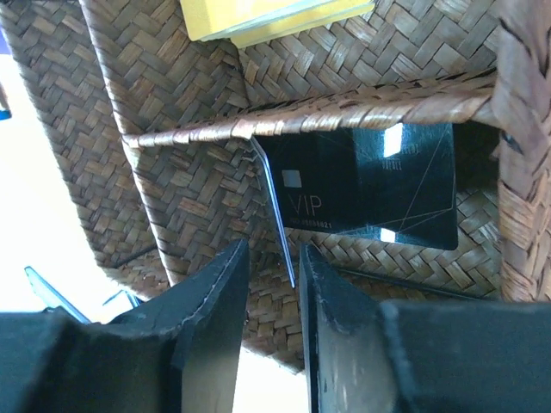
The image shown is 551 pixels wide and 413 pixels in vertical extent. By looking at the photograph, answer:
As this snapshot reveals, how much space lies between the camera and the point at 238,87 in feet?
0.68

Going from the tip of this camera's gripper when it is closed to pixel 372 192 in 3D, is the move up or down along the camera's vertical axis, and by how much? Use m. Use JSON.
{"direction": "up", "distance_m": 0.023}

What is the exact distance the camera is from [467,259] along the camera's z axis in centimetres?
16.0

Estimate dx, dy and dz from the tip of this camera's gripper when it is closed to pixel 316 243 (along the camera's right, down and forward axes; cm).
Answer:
(2.5, 0.4, 6.9)

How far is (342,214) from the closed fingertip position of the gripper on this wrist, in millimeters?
35

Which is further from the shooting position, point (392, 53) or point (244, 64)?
point (244, 64)

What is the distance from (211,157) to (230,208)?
0.03 metres

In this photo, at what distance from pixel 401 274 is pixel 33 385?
0.18 meters

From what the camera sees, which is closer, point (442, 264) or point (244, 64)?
point (442, 264)

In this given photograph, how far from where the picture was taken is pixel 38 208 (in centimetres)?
63.9

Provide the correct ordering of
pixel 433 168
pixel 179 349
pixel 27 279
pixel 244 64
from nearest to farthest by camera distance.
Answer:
pixel 179 349 < pixel 433 168 < pixel 244 64 < pixel 27 279

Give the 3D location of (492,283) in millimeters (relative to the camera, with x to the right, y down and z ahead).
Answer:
(94, 33, 156)

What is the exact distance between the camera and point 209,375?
0.282 feet

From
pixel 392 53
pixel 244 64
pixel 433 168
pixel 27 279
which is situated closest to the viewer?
pixel 433 168

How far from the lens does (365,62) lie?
0.16 metres

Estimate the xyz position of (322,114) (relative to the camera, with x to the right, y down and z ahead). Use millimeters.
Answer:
(12, -24, 94)

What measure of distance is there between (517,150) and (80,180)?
0.841ft

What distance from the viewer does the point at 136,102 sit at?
16.8 centimetres

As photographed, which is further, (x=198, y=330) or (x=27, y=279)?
(x=27, y=279)

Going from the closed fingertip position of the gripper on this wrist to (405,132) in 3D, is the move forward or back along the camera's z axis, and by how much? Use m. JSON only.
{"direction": "back", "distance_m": 0.020}

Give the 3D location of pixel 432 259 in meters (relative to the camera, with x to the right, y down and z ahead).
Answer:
(0.074, 0.025, 0.172)

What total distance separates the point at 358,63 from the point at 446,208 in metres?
0.07

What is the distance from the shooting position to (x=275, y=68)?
19.2cm

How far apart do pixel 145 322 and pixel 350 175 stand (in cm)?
10.3

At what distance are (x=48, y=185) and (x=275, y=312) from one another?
499 mm

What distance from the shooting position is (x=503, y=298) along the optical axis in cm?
7.8

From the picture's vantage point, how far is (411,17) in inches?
5.52
